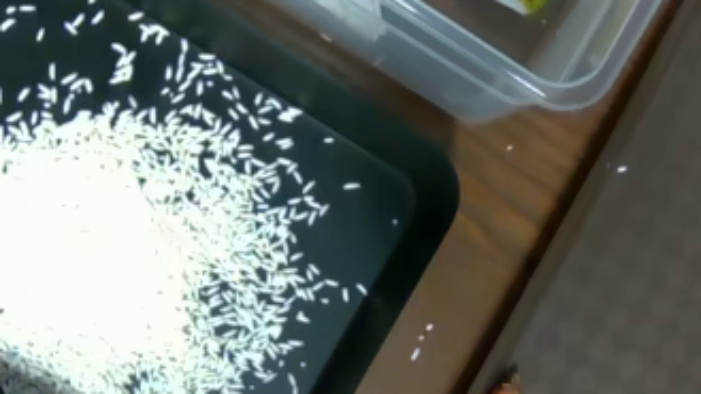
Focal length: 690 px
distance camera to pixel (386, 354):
31.5 cm
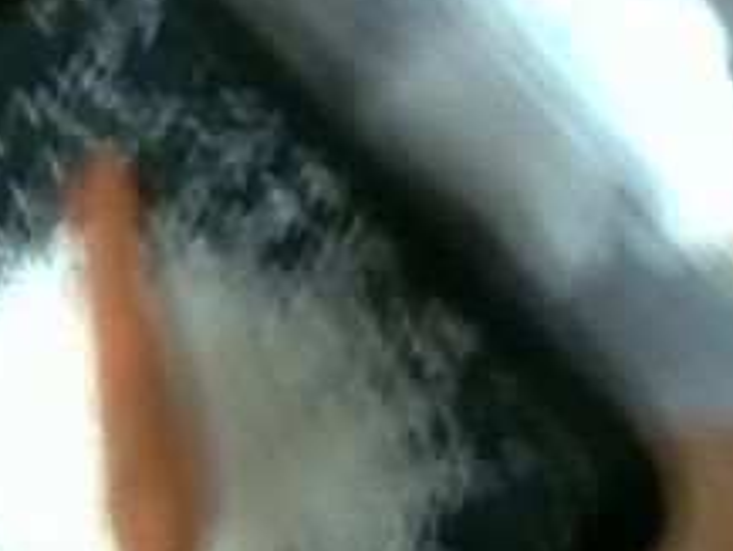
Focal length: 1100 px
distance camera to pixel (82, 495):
31.8 cm
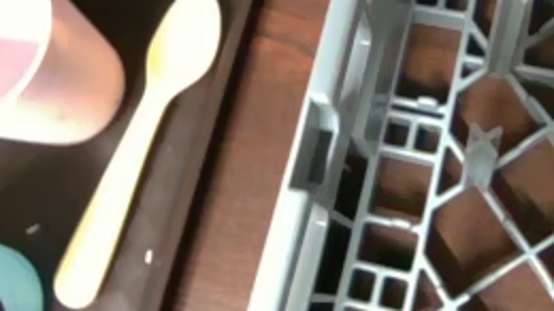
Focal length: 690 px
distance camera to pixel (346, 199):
29.4 cm
